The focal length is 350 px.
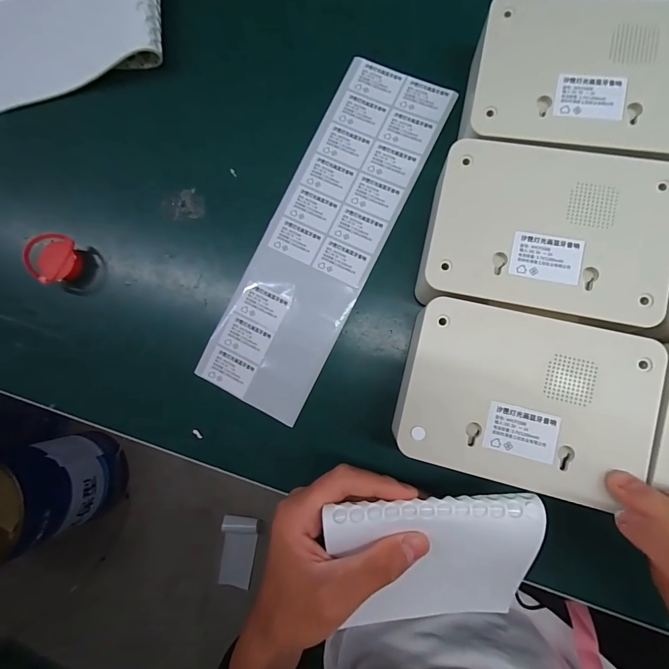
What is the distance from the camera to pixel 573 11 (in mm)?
228

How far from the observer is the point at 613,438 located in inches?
8.03

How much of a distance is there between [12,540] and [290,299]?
2.881ft

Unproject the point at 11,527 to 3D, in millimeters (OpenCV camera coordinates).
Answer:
(-665, 397, 726)

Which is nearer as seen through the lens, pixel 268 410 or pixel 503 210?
pixel 503 210

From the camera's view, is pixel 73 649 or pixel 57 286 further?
pixel 73 649

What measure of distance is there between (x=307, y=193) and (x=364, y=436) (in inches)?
8.11

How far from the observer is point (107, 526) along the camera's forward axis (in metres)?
0.959

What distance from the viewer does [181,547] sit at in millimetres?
1058

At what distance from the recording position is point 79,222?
1.065 ft

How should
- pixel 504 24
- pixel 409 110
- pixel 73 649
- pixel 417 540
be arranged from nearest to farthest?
pixel 417 540 < pixel 504 24 < pixel 409 110 < pixel 73 649

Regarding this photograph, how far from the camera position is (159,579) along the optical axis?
1015 mm

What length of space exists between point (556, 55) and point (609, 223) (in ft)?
0.380

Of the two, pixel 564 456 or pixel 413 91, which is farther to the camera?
pixel 413 91

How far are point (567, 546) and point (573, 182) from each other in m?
0.267

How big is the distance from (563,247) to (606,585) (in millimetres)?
245

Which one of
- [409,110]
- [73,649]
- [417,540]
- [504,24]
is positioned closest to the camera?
[417,540]

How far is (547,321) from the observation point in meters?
0.214

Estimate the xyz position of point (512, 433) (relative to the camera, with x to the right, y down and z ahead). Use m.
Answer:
(0.107, 0.060, 0.212)

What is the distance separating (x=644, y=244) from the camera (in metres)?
0.211

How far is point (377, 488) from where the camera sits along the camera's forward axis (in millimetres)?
210

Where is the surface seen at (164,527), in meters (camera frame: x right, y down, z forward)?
(-0.494, 0.561, 1.025)

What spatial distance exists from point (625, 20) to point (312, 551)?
15.05 inches
